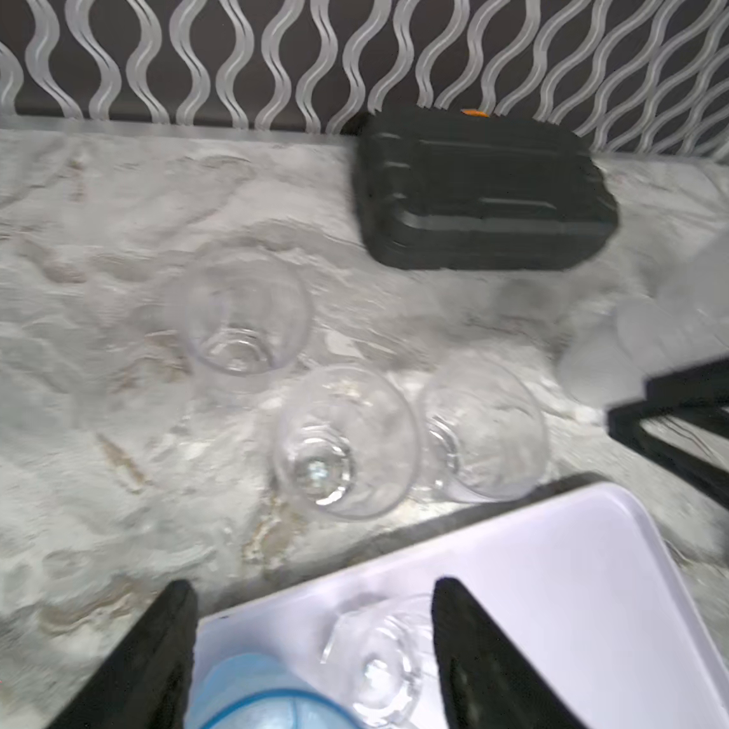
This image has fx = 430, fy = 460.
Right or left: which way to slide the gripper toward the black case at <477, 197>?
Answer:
right
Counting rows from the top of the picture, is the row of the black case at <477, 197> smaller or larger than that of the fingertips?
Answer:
smaller
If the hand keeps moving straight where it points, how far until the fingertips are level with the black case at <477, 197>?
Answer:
328mm
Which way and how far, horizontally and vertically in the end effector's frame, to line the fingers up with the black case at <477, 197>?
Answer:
right by 138mm, up by 38mm
